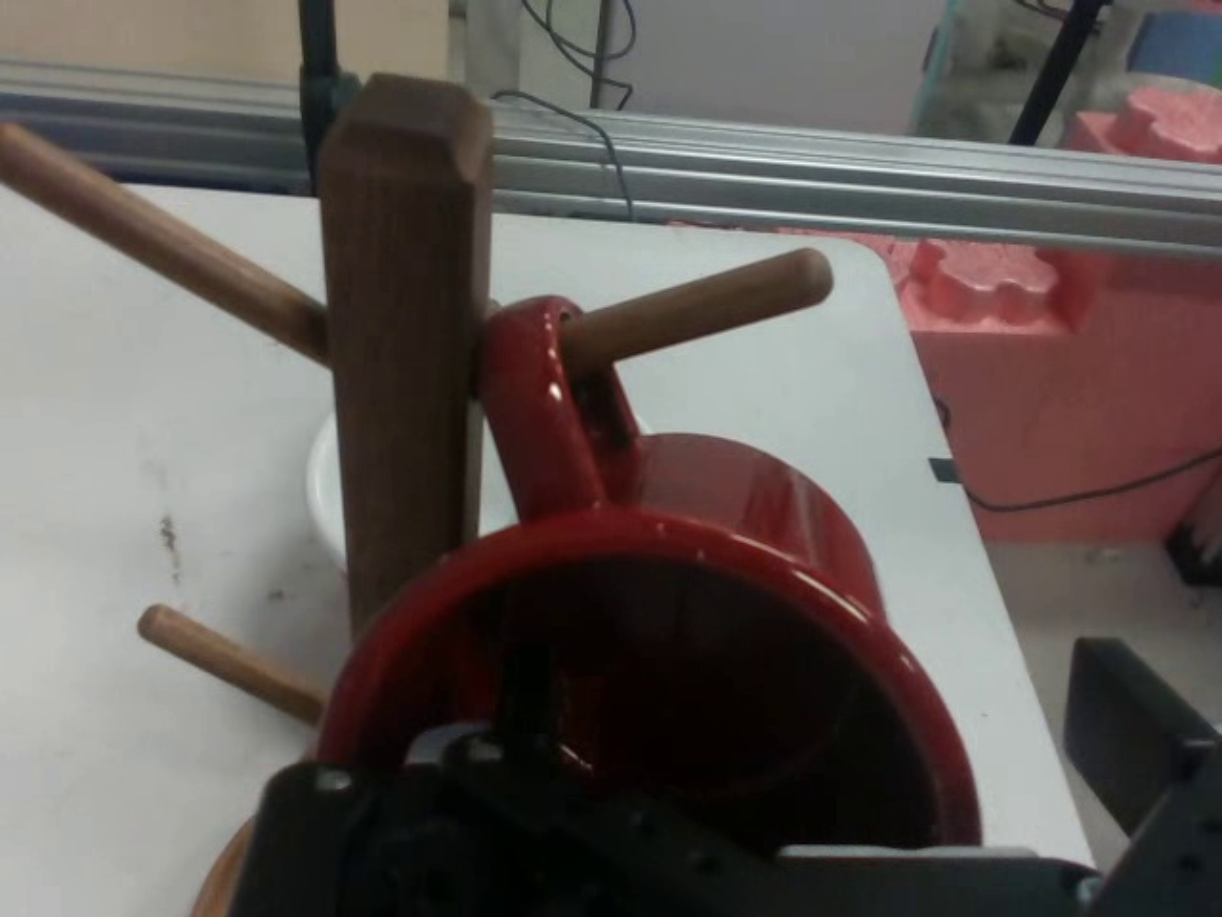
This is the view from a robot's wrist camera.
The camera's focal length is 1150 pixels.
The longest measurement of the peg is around 45 mm.
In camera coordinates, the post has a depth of 182 mm.
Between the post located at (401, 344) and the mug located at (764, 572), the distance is 67 mm.
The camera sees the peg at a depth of 183 mm.
